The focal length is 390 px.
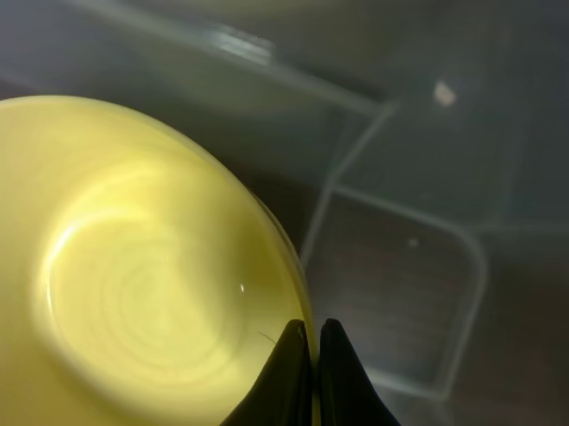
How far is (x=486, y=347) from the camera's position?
162 mm

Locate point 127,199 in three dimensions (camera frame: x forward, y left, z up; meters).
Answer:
(0.137, 0.054, 0.005)

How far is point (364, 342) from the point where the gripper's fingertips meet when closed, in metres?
0.070

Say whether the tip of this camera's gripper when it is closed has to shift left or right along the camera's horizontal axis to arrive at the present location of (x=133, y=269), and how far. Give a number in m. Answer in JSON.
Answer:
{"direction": "left", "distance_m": 0.060}

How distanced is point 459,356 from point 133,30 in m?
0.188

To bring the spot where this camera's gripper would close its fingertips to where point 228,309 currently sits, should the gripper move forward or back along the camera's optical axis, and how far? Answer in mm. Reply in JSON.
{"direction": "forward", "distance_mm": 43}

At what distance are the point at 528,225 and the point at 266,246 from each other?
118 mm

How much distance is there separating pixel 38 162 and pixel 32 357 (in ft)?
0.220

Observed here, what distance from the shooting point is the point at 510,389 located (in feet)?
0.534

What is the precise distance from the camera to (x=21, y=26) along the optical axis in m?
0.147

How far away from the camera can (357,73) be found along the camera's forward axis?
6.12 inches

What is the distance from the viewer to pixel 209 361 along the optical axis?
13.9 centimetres

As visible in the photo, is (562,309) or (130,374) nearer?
(130,374)

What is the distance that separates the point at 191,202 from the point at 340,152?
0.205 ft

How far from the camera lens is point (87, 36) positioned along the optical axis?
0.149m

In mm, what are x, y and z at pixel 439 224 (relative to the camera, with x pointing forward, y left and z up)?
(159, -66, -5)

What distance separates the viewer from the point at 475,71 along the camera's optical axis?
0.159 metres

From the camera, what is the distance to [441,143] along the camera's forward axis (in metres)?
0.158

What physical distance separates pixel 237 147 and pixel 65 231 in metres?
0.068

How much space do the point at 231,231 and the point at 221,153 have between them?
3.6cm

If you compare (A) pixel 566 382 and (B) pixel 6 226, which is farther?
(A) pixel 566 382

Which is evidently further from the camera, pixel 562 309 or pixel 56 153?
pixel 562 309

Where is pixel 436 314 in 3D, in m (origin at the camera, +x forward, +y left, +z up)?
(0.160, -0.065, -0.043)

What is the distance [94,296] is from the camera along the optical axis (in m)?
0.141

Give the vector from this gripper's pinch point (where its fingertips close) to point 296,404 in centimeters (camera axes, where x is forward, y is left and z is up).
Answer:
(-3.4, 0.4, 0.4)
